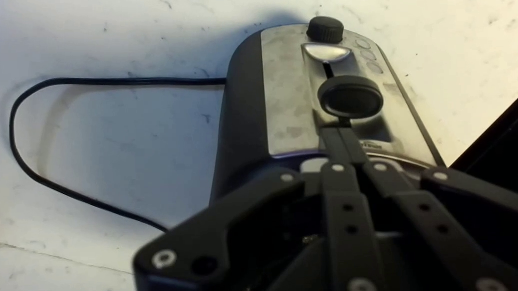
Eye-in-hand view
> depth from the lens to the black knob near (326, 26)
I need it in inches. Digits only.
10.8
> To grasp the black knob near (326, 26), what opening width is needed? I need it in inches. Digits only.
1.0
